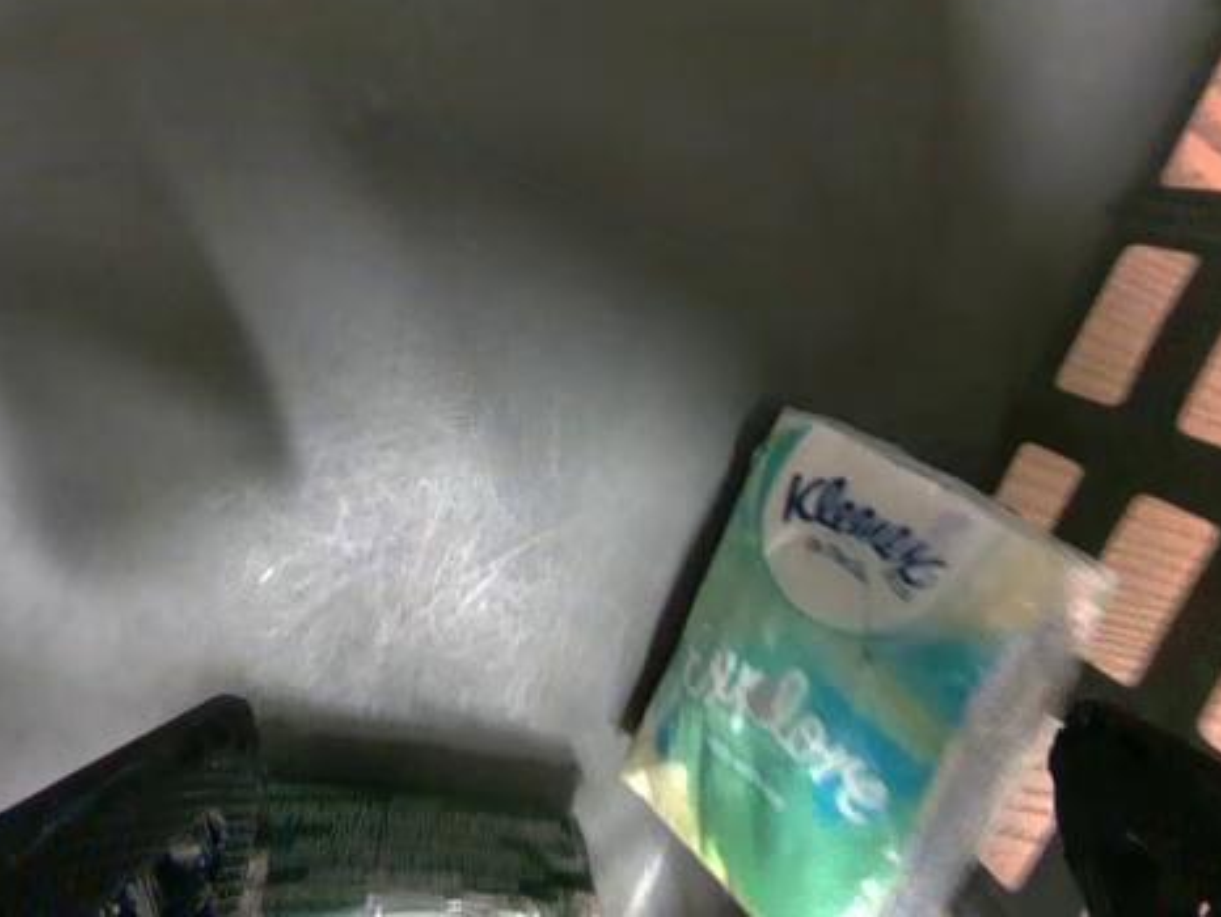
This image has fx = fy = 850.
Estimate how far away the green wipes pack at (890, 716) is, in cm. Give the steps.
Real span ~ 5.4 cm
Opposite edges: (693, 611), (1009, 780)
Span in pixels = sqrt((1009 - 693)**2 + (780 - 611)**2) = 358 px
Depth = focal length * real span / span in pixels = 850 * 5.4 / 358 = 12.8 cm
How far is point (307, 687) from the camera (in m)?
0.140
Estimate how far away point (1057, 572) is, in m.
0.115
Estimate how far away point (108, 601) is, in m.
0.126
